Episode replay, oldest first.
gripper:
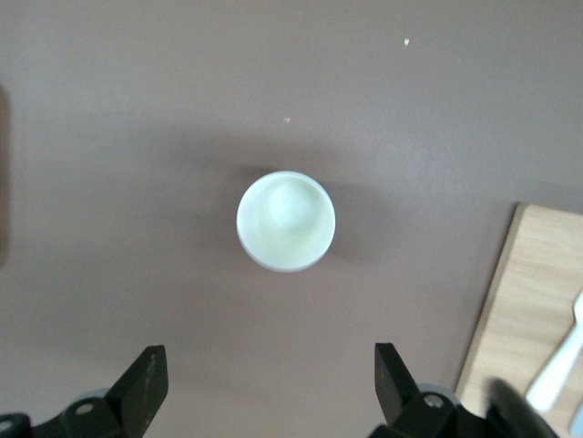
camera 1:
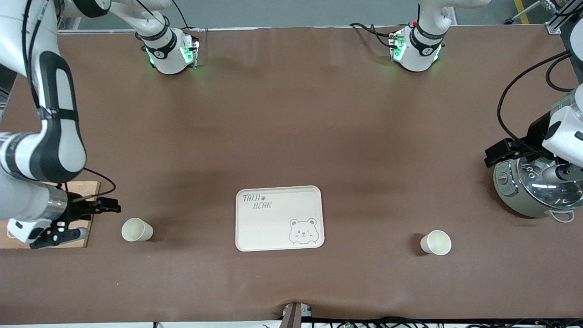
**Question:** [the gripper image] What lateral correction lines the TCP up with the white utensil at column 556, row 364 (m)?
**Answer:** 0.260 metres right

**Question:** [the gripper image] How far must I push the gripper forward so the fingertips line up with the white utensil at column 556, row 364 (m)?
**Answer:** 0.153 metres

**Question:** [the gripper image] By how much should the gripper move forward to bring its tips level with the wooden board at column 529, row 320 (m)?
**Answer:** 0.156 metres

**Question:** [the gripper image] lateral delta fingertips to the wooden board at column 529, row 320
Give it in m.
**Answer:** 0.232 metres right

